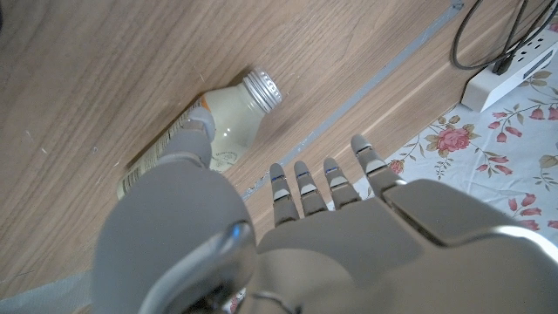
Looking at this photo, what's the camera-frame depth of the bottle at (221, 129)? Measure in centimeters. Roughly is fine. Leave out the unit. 17
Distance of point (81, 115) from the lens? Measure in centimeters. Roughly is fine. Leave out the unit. 17
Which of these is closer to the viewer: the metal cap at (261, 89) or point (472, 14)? metal cap at (261, 89)
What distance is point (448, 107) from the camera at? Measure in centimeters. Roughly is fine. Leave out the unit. 45
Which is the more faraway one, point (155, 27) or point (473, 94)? point (473, 94)
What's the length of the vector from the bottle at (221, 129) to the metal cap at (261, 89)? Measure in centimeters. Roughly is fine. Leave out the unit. 5
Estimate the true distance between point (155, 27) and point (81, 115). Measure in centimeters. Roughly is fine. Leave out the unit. 10
